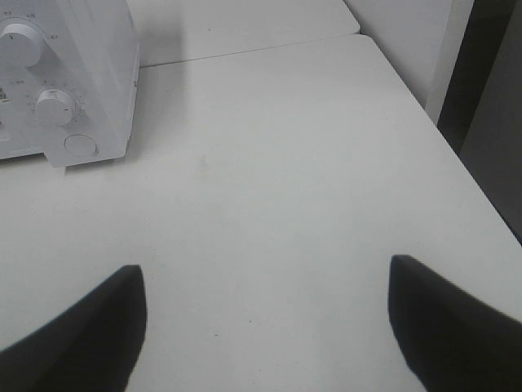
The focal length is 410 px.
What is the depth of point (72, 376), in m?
0.08
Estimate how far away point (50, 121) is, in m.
0.45
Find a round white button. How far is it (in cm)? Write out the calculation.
Location: (22, 45)
Endpoints: (14, 65), (27, 25)
Apparent span = √((27 − 14)² + (65 − 25)²) = 42 px
True span ≈ 4.0 cm
Depth = focal length × true span / apparent span = 410 × 4.0 / 42 = 39.0 cm
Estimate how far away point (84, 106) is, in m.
0.46
